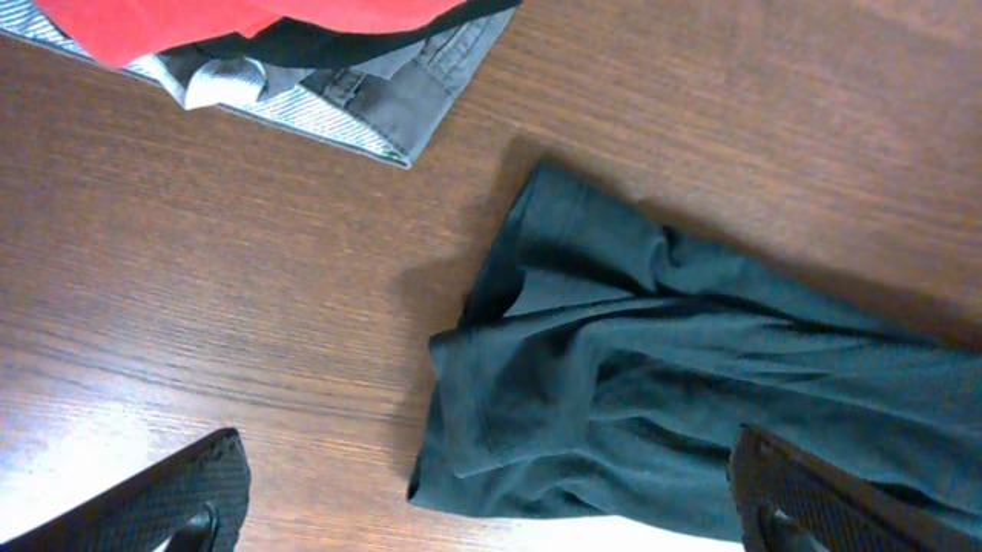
[INFO] the dark cloth @ x=635, y=342 L/R of the jaws: right
[INFO] the grey garment @ x=370, y=114 offset left or right of the jaws: left: 5 cm
[INFO] in-hand camera vertical offset from the gripper's centerline to the grey garment @ x=370, y=114: up: 4 cm
[INFO] fingertip plane to the grey garment @ x=370, y=114: 15 cm
[INFO] the dark cloth @ x=635, y=342 depth along approach from the gripper tips: 14 cm
